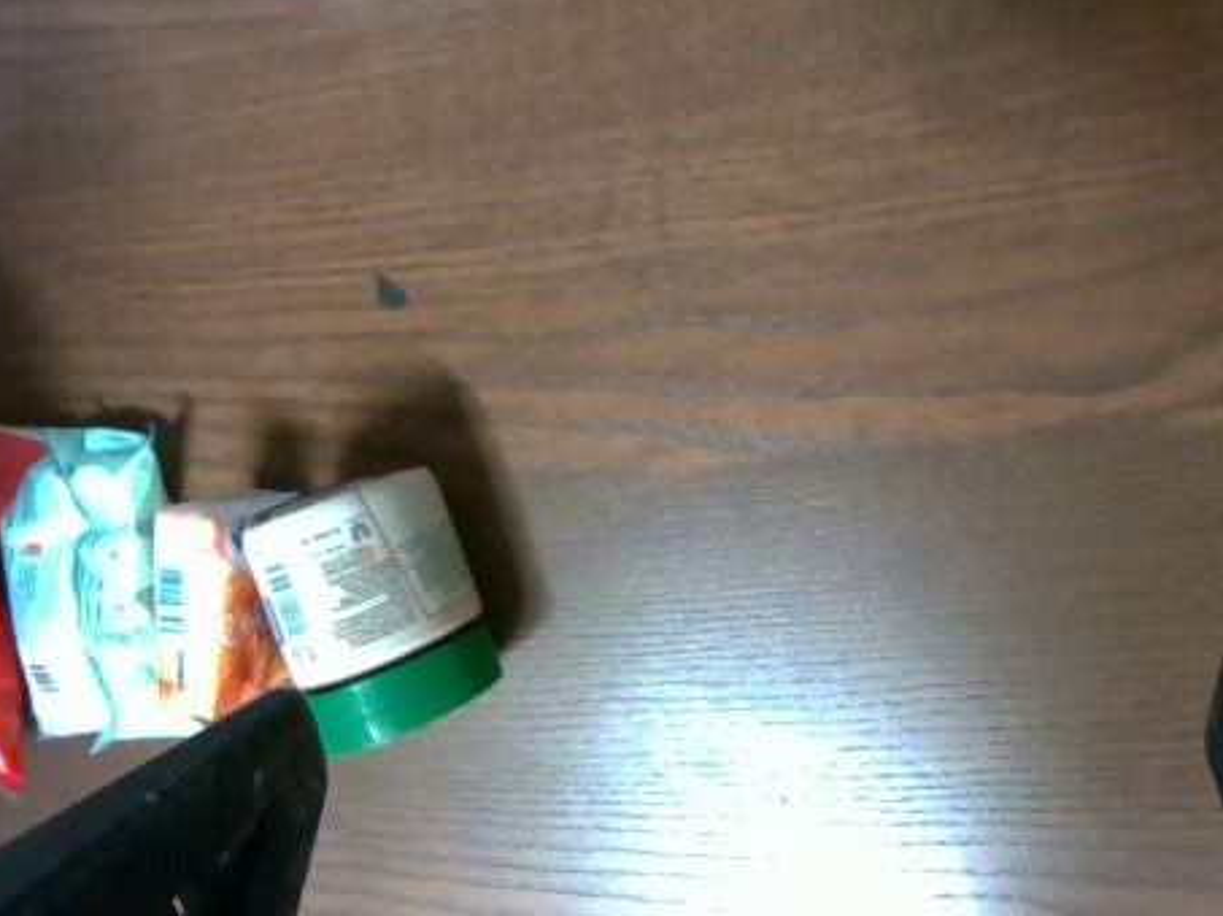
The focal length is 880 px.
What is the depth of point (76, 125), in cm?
36.0
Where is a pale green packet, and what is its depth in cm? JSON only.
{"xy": [76, 533], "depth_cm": 34.2}
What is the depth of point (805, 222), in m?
0.31
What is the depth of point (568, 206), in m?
0.33
